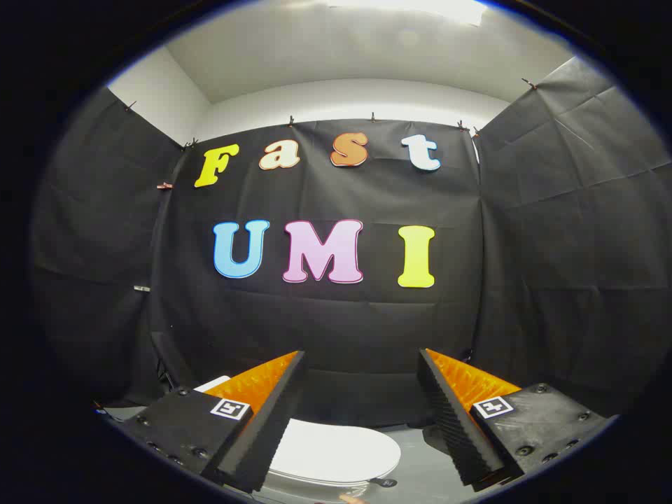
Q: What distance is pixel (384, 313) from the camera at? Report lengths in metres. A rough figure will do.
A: Roughly 0.94 metres.
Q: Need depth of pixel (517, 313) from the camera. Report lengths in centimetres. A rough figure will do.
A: Roughly 64 centimetres from the viewpoint.
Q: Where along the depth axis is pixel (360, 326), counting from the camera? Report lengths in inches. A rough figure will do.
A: Pixel (360, 326) sits about 38 inches away.
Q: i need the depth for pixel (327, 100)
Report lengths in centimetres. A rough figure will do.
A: I'd estimate 125 centimetres.
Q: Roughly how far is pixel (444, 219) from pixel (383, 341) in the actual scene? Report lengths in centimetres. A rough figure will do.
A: It's about 71 centimetres.
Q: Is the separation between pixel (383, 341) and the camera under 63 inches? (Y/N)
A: Y
